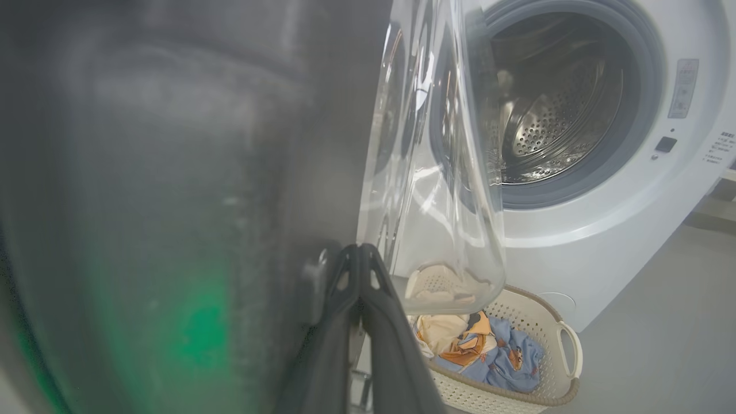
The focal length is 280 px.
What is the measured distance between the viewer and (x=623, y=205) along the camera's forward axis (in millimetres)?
466

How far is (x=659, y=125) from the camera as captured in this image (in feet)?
1.291

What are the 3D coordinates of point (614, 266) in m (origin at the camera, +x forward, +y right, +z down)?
(0.514, 0.456, 0.124)

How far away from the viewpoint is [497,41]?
393mm

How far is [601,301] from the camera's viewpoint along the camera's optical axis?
56.3 centimetres

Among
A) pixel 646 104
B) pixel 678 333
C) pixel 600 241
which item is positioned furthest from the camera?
pixel 678 333

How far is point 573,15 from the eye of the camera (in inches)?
13.96

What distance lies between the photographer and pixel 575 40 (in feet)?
1.230

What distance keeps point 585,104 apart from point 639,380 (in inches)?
23.08

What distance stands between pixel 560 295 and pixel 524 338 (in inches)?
5.25

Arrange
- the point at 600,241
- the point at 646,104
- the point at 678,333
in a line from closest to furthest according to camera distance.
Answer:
the point at 646,104 < the point at 600,241 < the point at 678,333

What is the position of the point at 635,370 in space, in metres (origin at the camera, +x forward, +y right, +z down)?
(0.578, 0.572, 0.365)

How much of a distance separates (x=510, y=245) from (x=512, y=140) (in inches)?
7.90

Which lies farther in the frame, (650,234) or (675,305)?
(675,305)

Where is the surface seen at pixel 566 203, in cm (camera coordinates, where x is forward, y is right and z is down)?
(49.5, 34.7, 0.7)

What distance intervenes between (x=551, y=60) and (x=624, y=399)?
0.650 m

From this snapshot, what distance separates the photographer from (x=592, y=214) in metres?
0.490

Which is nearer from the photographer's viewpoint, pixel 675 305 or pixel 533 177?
pixel 533 177

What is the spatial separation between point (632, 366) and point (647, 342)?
0.334 feet

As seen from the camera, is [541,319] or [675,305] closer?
[541,319]

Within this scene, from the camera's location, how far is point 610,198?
18.41 inches

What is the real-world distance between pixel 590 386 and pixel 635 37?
0.620m

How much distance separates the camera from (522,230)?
542mm
